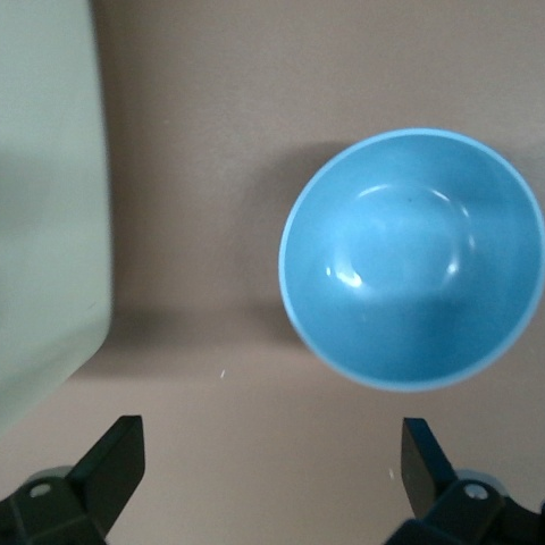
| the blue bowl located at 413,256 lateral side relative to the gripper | right |
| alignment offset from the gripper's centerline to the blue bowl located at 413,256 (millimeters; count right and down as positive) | 78, -66 |
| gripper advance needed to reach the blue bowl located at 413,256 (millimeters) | 103 |
